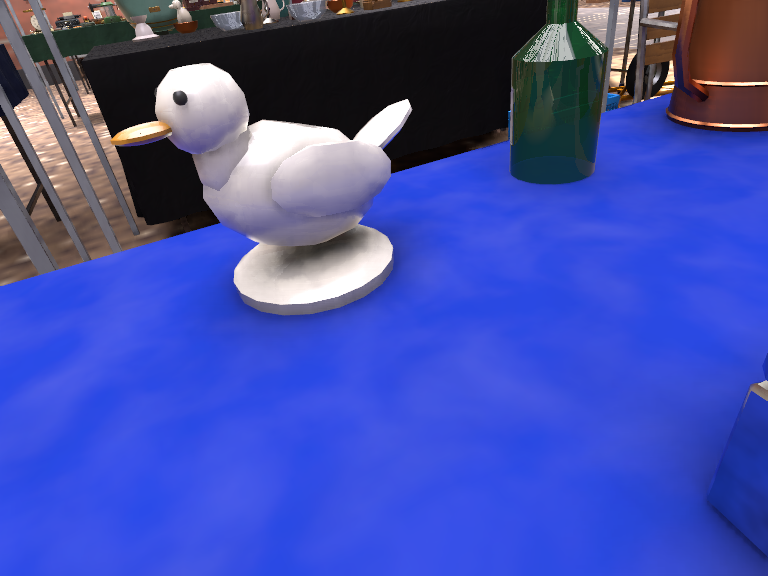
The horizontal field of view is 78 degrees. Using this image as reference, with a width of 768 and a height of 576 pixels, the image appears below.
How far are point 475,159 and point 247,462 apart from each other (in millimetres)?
266

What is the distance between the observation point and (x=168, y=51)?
165.5 centimetres

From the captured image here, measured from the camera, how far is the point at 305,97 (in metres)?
1.92

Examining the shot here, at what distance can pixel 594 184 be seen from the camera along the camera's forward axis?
0.915ft

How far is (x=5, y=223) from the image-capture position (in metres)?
2.59

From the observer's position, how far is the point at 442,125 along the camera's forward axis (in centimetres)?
225.0

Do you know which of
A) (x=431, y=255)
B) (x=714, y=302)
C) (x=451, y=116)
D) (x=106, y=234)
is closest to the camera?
(x=714, y=302)

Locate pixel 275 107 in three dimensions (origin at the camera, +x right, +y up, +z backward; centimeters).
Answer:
(-42.8, 71.2, -188.7)

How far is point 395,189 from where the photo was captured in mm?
310

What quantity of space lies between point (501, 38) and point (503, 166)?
7.181 feet

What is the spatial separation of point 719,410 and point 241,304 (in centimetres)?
18.1

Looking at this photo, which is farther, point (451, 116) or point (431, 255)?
point (451, 116)

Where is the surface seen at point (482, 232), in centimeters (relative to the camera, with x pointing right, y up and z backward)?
(5.1, 2.9, -24.6)

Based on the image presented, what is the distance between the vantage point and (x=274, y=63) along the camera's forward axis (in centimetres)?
181.6

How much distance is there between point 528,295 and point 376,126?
0.11m

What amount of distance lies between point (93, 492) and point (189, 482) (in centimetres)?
2.9

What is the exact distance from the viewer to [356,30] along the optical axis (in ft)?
6.21

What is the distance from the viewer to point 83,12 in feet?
26.97

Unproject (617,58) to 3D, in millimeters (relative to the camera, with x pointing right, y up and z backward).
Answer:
(2112, 2076, -4327)

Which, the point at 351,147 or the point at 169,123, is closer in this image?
the point at 169,123

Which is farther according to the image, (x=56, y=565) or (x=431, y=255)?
(x=431, y=255)

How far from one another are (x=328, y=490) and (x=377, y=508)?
1.5 centimetres

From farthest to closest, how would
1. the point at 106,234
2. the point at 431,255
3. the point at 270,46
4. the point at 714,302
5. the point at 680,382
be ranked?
1. the point at 270,46
2. the point at 106,234
3. the point at 431,255
4. the point at 714,302
5. the point at 680,382
